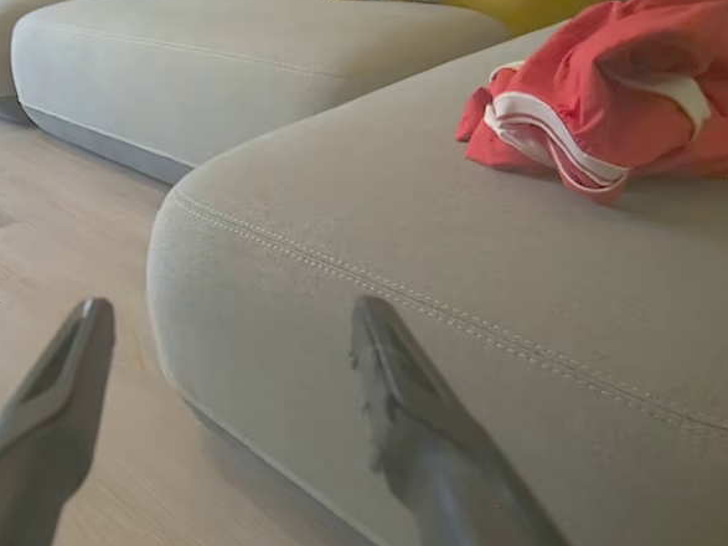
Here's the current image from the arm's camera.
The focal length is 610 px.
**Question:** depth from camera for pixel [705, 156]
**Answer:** Looks like 47.6 cm.

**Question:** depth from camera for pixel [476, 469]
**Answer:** Looks like 7.6 cm.

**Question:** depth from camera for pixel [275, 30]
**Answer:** Looks like 103.3 cm.

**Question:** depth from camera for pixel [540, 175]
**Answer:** Looks like 50.2 cm.

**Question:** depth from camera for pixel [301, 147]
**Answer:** Looks like 57.6 cm.

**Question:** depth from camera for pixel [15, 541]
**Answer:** Looks like 6.1 cm.

